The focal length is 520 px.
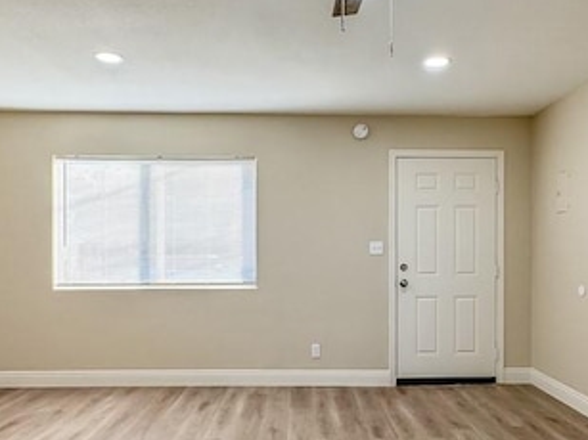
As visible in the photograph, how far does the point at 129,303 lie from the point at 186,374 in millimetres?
840

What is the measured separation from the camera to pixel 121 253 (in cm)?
488

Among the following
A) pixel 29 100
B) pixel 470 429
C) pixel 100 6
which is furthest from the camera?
pixel 29 100

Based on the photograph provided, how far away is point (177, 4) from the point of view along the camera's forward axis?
2734mm

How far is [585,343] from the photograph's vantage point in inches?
148

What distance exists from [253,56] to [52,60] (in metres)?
1.34

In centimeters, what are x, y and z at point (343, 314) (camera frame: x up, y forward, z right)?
(-90, 473, 48)

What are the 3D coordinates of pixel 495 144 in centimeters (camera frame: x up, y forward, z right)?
(70, 483, 191)

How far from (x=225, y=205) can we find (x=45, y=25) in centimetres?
221

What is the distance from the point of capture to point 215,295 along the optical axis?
4774 mm

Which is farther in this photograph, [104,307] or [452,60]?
[104,307]

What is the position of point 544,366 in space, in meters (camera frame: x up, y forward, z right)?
(-1.32, 4.40, 2.25)

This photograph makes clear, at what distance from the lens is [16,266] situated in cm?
480

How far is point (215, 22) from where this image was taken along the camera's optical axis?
291 cm

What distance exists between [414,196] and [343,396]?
1951 mm

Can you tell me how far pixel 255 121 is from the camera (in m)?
4.88

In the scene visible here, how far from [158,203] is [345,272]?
6.12 feet

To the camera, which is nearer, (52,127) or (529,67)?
(529,67)

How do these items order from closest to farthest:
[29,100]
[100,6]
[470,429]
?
[100,6] → [470,429] → [29,100]

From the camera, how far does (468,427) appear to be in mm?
3465

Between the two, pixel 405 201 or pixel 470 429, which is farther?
pixel 405 201

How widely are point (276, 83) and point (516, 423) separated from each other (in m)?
3.03

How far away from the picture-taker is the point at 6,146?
488 centimetres
